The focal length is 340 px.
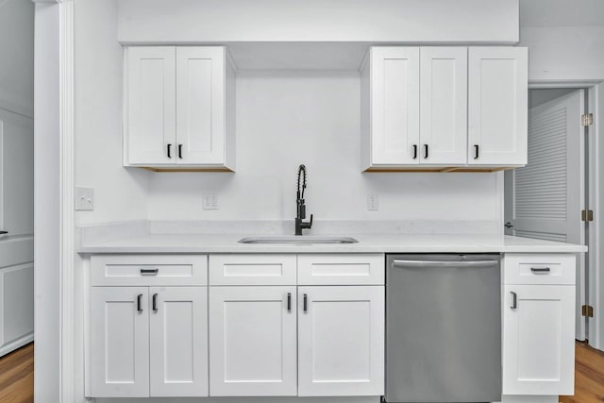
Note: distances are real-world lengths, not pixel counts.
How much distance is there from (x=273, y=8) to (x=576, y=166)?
255cm

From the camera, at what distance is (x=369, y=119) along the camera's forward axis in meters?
2.06

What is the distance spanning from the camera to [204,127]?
201 cm

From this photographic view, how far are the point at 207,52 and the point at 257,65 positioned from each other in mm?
406

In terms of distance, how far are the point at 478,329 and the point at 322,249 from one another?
2.81 feet

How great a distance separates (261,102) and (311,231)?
3.22 ft

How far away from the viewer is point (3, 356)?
232cm

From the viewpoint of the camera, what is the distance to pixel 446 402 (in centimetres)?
164

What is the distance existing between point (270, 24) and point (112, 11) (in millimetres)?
904

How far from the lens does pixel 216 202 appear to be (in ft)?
7.80

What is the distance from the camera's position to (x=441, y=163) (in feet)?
6.65

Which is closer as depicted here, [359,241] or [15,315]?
[359,241]

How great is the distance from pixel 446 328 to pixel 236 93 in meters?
1.96

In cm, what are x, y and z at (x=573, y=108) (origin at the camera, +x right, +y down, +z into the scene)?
(213, -73, 263)

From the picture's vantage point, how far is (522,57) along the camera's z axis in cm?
200

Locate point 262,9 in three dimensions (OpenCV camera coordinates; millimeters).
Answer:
(-232, -1132, 1982)

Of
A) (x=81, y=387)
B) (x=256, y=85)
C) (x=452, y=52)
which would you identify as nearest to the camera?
(x=81, y=387)

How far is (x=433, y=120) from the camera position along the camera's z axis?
6.60ft

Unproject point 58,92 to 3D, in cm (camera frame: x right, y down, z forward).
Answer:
(-111, -49, 153)

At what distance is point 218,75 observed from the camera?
2.01m

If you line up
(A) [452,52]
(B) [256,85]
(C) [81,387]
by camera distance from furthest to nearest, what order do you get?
(B) [256,85] > (A) [452,52] > (C) [81,387]

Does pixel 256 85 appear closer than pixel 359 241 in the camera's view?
No

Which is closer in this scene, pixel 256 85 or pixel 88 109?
pixel 88 109
